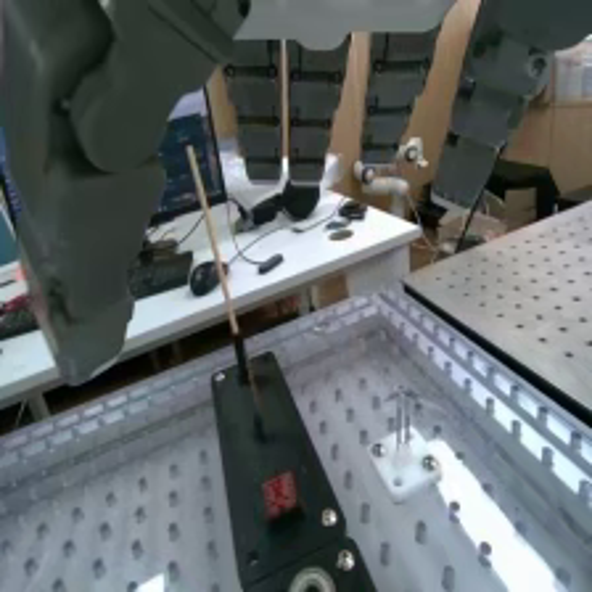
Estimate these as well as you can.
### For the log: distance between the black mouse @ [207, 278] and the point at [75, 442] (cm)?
around 43.2 centimetres

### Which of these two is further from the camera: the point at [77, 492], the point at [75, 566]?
the point at [77, 492]

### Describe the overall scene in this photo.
Dark grey robotic fingers hang over a clear, perforated tray holding a black rectangular fixture with a red block and a thin stick, plus a small white plate with metal pins. Behind it is a white desk with computer equipment, and a metal surface full of holes is on the right.

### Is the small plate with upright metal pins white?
Yes, the plate holding the metal pins is white.

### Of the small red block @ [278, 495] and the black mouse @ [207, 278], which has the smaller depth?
the small red block

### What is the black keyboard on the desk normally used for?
It is normally used for typing text and commands into a computer.

